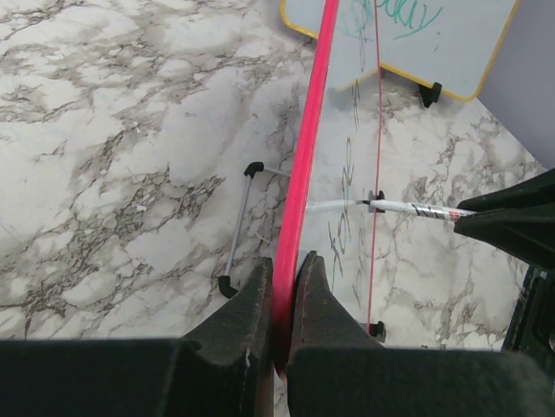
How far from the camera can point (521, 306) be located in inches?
21.40

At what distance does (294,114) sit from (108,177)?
238 mm

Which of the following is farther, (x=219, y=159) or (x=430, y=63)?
(x=430, y=63)

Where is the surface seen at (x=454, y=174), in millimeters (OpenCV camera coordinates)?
(272, -52, 618)

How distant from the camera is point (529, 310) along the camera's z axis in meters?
0.534

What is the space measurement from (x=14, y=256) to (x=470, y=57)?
653 mm

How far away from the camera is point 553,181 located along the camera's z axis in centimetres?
28.0

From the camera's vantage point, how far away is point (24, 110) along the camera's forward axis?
37.9 cm

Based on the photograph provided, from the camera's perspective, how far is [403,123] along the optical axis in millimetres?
622

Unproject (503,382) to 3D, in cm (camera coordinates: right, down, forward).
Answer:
(1.9, 1.4, 3.2)

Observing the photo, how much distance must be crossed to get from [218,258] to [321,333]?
31.5cm

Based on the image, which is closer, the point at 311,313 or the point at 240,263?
the point at 311,313

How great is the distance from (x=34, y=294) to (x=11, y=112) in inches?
6.47

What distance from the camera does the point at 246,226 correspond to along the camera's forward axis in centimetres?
41.9

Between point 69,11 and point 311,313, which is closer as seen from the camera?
point 311,313

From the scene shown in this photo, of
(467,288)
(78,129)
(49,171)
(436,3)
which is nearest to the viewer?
(49,171)

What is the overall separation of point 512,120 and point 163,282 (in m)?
0.733

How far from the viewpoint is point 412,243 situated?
20.18 inches

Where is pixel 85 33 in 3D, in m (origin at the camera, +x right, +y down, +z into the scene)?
(-0.198, -0.182, 0.445)

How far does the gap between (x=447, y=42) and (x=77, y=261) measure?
0.589 m

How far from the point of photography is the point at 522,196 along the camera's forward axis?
294 millimetres

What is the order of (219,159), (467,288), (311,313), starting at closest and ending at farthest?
(311,313), (219,159), (467,288)

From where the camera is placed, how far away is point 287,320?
0.090m
